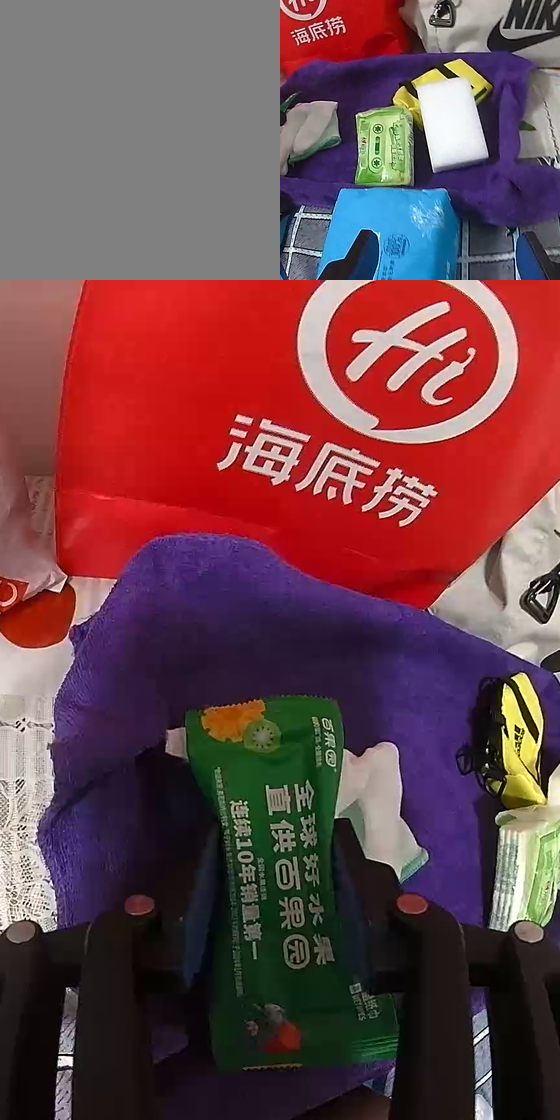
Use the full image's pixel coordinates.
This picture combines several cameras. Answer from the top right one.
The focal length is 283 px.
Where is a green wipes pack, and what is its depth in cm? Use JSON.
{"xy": [384, 146], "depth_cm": 24.8}
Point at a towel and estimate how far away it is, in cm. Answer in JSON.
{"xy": [488, 183], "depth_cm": 22.2}
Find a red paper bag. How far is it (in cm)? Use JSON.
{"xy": [323, 3], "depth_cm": 30.7}
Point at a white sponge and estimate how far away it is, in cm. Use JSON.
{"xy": [453, 123], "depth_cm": 24.5}
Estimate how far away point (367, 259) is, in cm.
10.2
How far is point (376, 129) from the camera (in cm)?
25.3
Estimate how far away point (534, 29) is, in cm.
30.3
